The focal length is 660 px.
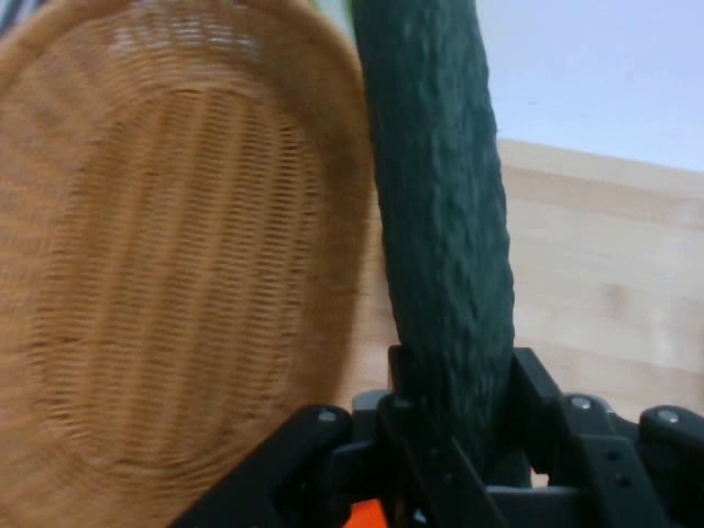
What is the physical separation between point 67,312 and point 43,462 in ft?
0.301

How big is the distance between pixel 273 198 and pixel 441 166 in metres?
0.312

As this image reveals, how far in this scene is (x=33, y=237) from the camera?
1.445ft

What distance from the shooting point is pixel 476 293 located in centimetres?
15.3

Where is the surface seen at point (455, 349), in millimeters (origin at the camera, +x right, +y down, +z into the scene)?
(24, 20, 152)

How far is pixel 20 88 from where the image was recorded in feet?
1.429

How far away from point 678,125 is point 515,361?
37.6 cm

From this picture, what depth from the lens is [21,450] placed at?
40.1cm

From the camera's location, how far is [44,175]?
449 mm

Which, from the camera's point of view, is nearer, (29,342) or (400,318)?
(400,318)

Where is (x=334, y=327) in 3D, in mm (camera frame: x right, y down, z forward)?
(-11, 39, 404)

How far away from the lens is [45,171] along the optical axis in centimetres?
45.0

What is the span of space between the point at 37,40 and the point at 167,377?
0.743 feet

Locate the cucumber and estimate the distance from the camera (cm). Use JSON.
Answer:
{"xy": [440, 220], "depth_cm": 14.9}

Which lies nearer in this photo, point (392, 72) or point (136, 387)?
point (392, 72)

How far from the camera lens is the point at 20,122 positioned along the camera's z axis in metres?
0.445

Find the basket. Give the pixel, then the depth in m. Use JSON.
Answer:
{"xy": [166, 285], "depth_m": 0.433}

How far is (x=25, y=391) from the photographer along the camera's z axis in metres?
0.415

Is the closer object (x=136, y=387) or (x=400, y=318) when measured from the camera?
(x=400, y=318)
